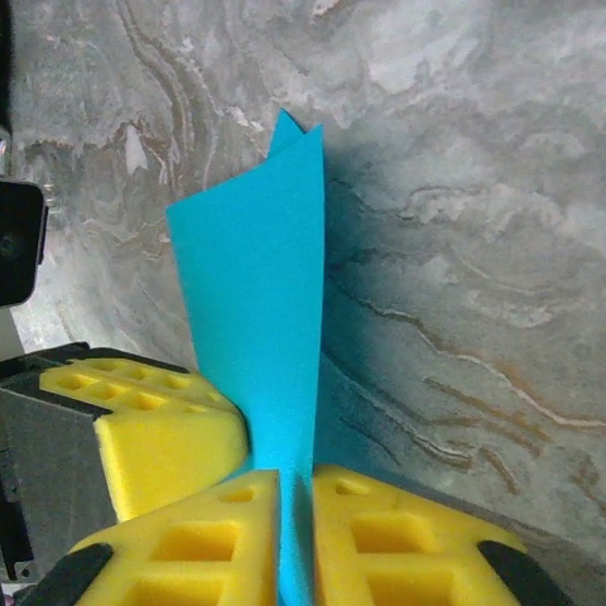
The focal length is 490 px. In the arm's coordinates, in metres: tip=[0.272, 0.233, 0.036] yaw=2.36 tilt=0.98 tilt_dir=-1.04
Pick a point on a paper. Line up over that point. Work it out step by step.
Paper: at (246, 236)
Where the gripper would land: (375, 455)
Gap right in the image ≈ -0.039 m
Gap up in the image ≈ 0.044 m
Image right, in the arm's axes = (cos(yaw), sin(yaw)) = (cos(2.36), sin(2.36)) = (-0.710, 0.704)
Image up, in the arm's axes = (-sin(yaw), cos(yaw)) = (-0.704, -0.710)
Move = gap right × image right + gap up × image up = -0.039 × (-0.710, 0.704) + 0.044 × (-0.704, -0.710) = (-0.003, -0.059) m
Goal = tip + move = (0.272, 0.233) + (-0.003, -0.059) = (0.269, 0.174) m
Distance to move = √((-0.003)² + (-0.059)²) = 0.059 m
Lined up before the move (within 0.02 m)? 0.059 ≥ 0.02, so no
